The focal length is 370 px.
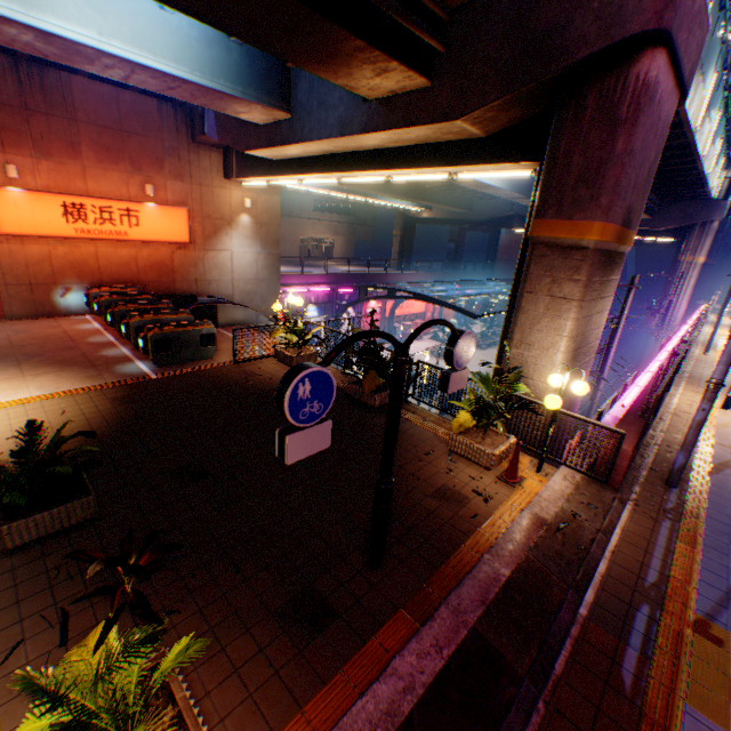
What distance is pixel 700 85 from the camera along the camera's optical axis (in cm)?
1283

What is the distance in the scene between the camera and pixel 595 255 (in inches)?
291

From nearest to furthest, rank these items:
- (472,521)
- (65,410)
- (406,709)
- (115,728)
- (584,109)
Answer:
1. (115,728)
2. (406,709)
3. (472,521)
4. (584,109)
5. (65,410)

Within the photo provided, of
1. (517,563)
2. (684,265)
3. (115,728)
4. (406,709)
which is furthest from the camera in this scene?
(684,265)

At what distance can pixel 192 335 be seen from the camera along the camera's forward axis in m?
11.4

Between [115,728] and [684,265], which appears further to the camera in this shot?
[684,265]

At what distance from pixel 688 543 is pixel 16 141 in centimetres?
2188

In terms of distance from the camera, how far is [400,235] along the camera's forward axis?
4916 centimetres

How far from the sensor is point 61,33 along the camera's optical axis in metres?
7.71

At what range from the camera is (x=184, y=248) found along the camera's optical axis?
17734 millimetres

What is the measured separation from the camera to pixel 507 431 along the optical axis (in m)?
8.52

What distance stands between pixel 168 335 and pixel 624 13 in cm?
1216

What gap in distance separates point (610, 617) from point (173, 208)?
19.9 meters

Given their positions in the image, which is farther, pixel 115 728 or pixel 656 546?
pixel 656 546

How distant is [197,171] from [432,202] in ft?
80.2

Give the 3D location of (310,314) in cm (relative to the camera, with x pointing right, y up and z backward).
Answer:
(-450, 413, -2972)

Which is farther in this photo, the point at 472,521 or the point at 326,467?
the point at 326,467

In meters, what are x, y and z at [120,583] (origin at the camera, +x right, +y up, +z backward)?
(-1.92, -1.70, -2.86)

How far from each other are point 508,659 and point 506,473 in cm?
340

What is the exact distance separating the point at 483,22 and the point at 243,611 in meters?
10.9

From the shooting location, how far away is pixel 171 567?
479 centimetres

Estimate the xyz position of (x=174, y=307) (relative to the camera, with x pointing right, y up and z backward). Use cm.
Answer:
(-736, 222, -1405)

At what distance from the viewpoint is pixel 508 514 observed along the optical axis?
6.27m
